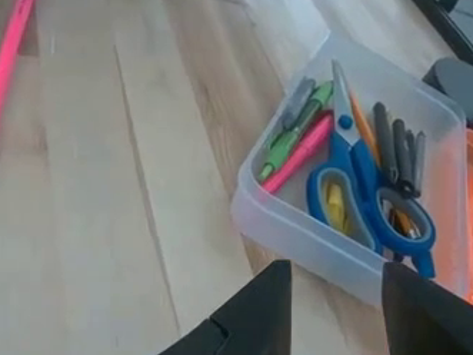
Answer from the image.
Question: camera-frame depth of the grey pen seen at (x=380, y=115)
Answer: 359 millimeters

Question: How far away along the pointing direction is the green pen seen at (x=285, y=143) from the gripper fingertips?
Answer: 178 millimeters

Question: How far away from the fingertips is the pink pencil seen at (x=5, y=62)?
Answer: 221 millimeters

